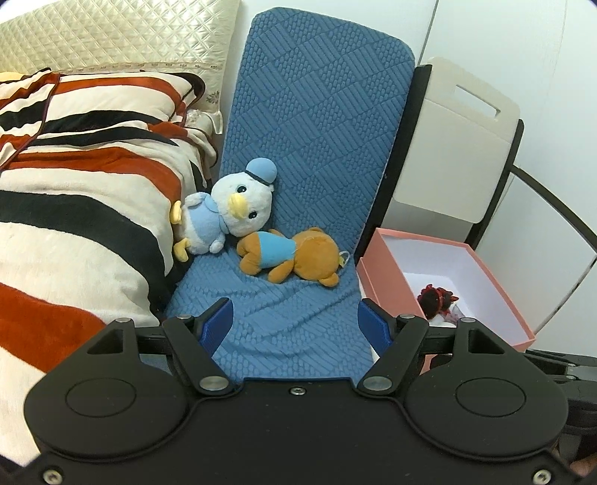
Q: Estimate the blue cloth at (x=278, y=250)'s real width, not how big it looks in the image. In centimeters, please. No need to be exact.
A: approximately 8cm
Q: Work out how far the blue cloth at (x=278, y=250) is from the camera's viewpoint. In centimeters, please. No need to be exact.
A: approximately 61cm
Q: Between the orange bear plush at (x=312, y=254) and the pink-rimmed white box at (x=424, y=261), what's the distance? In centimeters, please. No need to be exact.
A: approximately 35cm
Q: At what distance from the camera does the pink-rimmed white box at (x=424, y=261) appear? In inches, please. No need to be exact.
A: approximately 29in
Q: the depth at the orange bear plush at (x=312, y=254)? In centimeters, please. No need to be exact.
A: approximately 62cm
